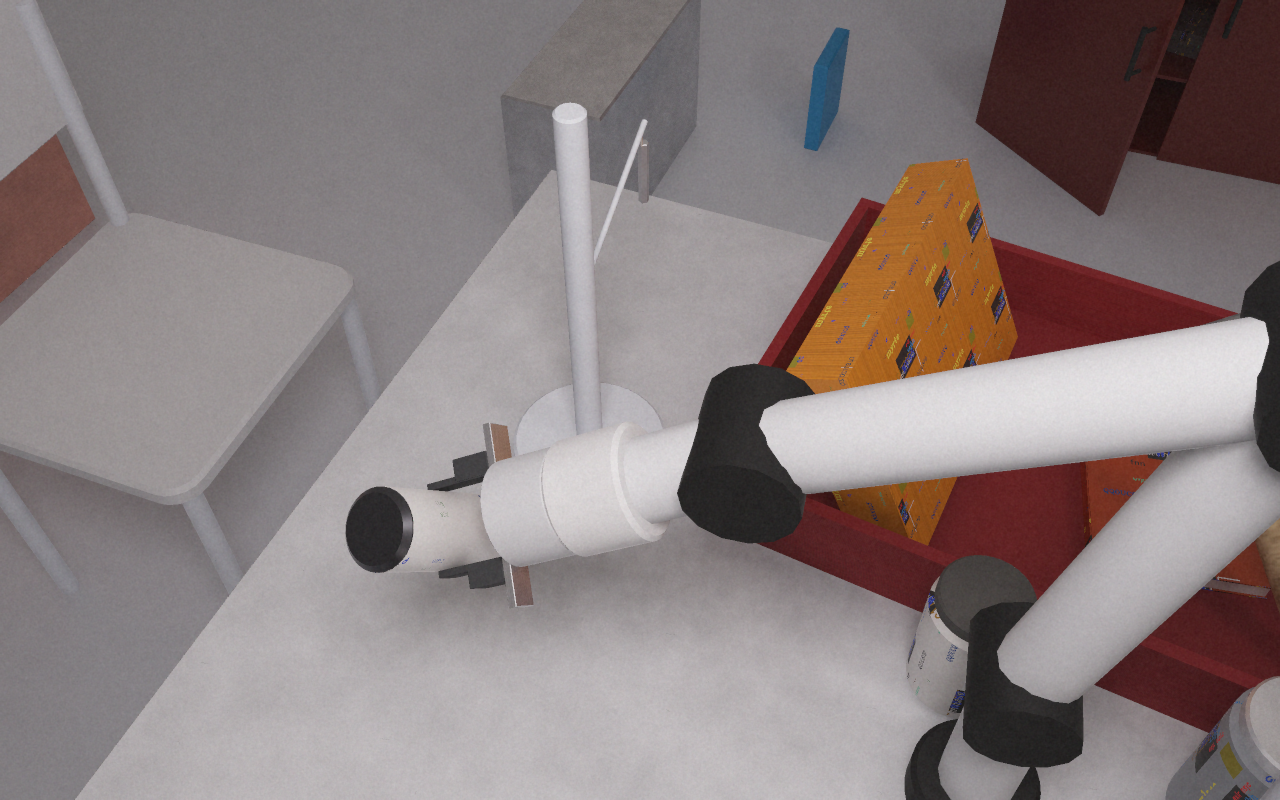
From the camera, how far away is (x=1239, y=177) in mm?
2514

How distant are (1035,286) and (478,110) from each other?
1.81 m

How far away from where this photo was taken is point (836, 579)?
98.6 cm

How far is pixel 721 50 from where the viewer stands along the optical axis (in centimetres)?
285.9

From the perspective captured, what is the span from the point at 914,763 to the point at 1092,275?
0.54 m

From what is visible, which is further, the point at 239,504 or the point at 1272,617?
the point at 239,504

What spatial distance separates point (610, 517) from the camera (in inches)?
26.47

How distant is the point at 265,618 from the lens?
964 millimetres

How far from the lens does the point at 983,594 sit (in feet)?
2.73

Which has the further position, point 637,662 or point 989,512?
point 989,512

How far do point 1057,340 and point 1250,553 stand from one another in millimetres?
285

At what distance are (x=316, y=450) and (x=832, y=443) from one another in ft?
5.17

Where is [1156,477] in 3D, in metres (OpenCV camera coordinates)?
(0.254, 0.038, 0.565)

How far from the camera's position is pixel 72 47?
288.9cm

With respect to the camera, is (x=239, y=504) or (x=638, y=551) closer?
(x=638, y=551)

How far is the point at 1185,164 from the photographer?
2.54 m

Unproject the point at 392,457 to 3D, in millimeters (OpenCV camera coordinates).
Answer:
(-232, 54, 1077)
